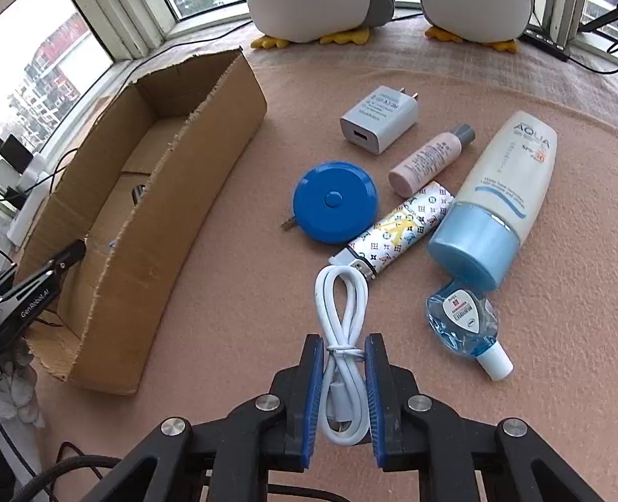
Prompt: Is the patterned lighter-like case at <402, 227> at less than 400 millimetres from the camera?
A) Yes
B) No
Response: A) Yes

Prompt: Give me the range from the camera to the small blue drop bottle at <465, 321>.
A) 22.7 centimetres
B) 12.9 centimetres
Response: B) 12.9 centimetres

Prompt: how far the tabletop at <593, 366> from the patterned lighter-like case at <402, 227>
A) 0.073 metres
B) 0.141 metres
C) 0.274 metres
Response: B) 0.141 metres

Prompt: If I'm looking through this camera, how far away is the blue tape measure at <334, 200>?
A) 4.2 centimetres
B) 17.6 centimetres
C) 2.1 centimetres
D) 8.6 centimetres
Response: B) 17.6 centimetres

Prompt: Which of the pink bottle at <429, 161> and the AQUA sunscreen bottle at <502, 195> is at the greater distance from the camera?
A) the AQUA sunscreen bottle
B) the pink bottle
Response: B) the pink bottle

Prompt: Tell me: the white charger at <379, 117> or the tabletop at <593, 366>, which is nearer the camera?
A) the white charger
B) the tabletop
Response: B) the tabletop

